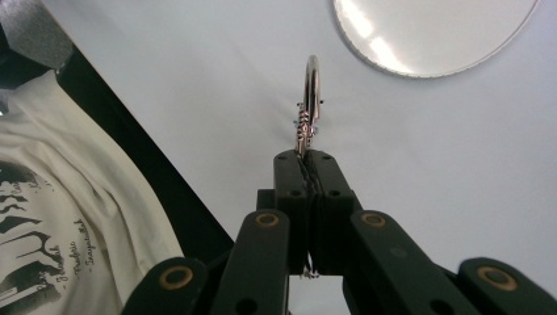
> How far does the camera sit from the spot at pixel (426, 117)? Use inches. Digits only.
10.7
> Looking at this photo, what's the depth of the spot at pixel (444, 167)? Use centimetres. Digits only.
27.8
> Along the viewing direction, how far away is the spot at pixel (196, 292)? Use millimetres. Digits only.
52
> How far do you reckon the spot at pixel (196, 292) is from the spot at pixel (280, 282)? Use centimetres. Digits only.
1.5
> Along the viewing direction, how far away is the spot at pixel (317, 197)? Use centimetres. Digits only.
8.8
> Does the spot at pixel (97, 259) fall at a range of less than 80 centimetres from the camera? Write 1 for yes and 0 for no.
1
